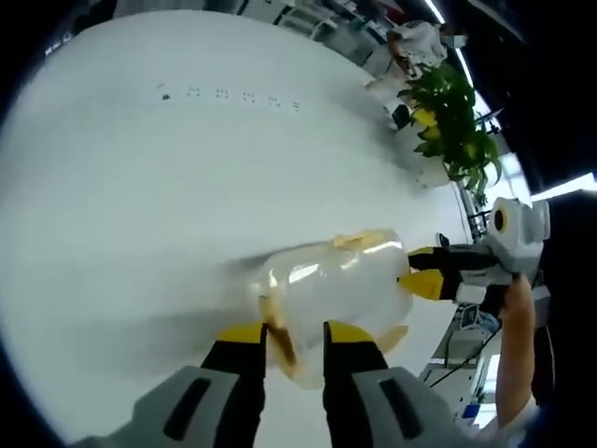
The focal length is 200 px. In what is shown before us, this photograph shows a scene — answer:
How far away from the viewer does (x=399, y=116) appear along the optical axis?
1.700 ft

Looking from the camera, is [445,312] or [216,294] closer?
[216,294]

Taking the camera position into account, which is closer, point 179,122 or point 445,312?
point 179,122

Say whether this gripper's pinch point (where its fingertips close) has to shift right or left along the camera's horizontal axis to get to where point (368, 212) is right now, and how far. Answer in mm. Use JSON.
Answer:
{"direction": "right", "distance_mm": 125}

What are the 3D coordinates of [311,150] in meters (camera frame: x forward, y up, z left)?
(0.277, 0.121, -0.024)

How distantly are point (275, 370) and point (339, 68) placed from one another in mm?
822

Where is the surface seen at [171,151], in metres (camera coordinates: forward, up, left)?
(0.167, 0.085, 0.132)

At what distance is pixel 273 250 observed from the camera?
204 mm

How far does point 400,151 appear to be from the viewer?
0.477 m

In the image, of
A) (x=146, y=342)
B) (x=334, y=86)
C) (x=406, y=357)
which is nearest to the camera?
(x=146, y=342)

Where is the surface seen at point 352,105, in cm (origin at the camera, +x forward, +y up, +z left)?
(42.2, 33.0, -14.9)

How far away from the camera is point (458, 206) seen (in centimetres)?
89.8

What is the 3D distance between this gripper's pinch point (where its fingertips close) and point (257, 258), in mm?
80

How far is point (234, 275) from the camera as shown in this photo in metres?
0.175

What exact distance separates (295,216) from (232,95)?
20.3cm

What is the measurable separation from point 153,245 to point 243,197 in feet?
0.344

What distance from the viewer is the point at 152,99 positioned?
16.1 centimetres

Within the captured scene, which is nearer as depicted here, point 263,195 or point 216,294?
point 216,294

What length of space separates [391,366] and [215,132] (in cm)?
44.1

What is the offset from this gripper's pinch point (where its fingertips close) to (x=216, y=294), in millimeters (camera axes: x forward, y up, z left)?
(37, -6, 68)

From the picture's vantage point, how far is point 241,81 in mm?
246

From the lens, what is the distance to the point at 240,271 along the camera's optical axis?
0.179m

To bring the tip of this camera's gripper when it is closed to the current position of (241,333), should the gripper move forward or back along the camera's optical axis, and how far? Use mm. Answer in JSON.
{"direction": "back", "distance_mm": 32}

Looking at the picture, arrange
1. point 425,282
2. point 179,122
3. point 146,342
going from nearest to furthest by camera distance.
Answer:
point 146,342 → point 425,282 → point 179,122

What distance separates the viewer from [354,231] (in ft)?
0.909

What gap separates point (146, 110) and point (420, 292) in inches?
14.54

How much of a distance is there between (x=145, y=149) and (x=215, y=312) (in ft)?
0.598
